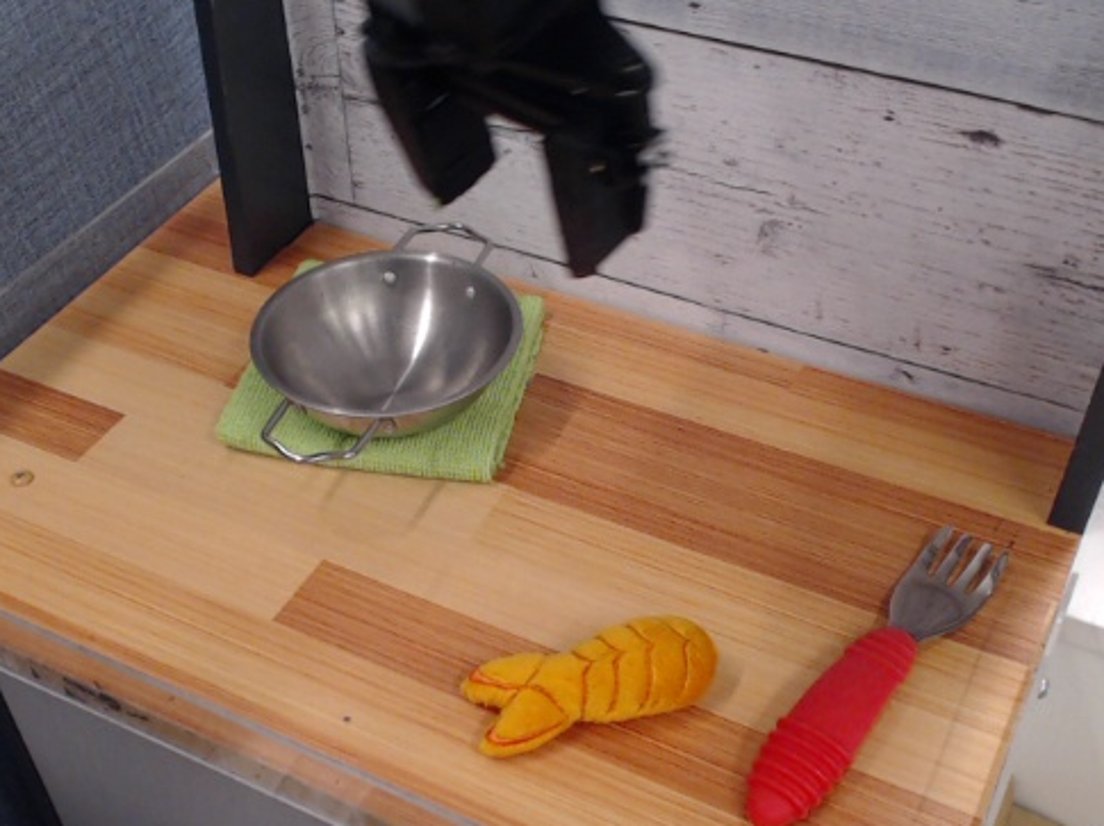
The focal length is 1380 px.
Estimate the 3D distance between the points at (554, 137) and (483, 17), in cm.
3.3
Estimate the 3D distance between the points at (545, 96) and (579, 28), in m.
0.02
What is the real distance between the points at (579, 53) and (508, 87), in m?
0.03
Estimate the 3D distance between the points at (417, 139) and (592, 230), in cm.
6.4
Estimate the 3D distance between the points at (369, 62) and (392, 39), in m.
0.009
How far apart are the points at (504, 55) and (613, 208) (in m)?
0.06
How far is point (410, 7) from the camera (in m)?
0.36
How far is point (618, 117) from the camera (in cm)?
33.4
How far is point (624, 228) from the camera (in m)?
0.38
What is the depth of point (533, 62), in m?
0.33
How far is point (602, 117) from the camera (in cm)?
33.4
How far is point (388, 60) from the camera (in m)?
0.37
